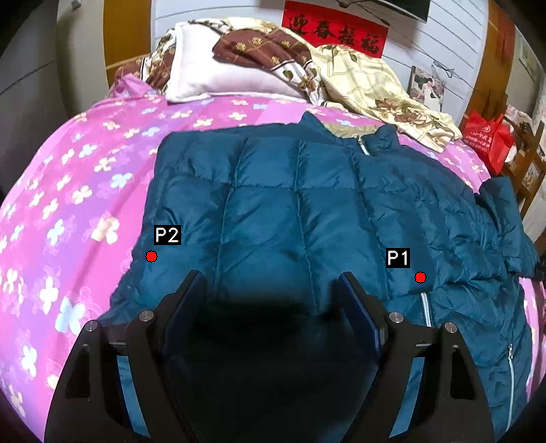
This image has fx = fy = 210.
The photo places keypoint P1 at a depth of 134 millimetres.
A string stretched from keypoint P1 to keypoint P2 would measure 204 millimetres.
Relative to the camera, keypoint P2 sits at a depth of 128 millimetres.
